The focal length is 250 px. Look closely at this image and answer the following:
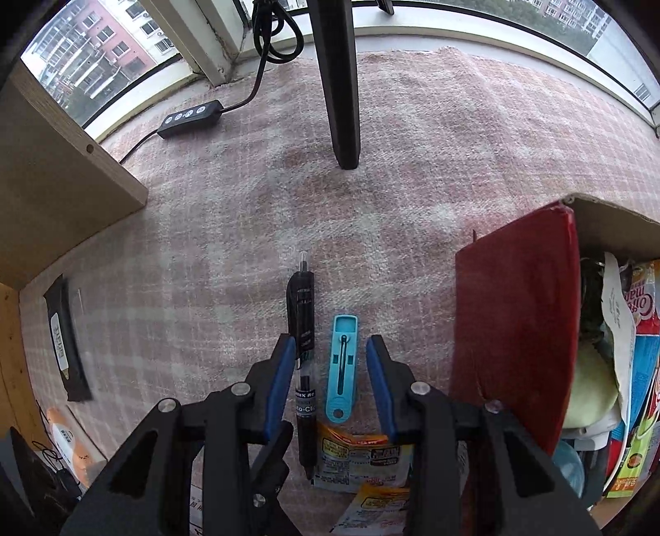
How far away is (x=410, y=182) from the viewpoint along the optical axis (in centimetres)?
15.1

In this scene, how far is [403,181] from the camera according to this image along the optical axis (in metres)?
0.152

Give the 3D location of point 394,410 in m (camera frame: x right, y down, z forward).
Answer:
(0.020, 0.043, 0.071)

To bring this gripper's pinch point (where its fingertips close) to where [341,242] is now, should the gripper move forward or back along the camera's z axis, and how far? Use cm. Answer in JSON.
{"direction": "forward", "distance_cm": 2.4}

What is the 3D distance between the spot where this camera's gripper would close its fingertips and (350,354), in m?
0.019

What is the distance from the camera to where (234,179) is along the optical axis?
167mm

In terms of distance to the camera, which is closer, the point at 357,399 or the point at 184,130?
the point at 357,399

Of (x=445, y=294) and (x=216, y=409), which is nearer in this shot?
(x=216, y=409)

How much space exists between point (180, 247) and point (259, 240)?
0.068 metres

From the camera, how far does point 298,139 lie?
16.3 cm

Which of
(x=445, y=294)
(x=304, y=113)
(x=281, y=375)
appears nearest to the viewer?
(x=281, y=375)

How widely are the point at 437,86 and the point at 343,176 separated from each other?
0.408 ft

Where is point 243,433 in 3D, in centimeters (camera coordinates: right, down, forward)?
(-2.6, 4.8, 6.3)

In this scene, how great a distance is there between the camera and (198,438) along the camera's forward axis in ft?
0.203

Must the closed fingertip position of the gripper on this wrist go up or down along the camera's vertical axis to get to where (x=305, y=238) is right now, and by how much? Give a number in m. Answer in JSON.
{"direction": "up", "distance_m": 0.059}

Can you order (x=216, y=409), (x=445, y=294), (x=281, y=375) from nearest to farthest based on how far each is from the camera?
(x=216, y=409), (x=281, y=375), (x=445, y=294)

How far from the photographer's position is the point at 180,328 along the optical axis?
0.163 meters

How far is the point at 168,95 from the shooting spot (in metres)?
0.184

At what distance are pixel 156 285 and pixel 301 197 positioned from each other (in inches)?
5.31

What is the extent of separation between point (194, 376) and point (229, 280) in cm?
8.0

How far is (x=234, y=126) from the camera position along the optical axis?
172 mm

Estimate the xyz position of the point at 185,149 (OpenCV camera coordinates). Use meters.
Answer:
(-0.128, -0.111, 0.176)

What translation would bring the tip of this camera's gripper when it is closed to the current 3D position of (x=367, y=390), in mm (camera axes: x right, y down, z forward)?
(21, 33, 14)

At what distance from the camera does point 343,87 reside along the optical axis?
81 millimetres

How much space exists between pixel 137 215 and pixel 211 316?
0.416ft

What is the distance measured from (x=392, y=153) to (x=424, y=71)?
0.106m

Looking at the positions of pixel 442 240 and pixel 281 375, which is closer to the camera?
pixel 281 375
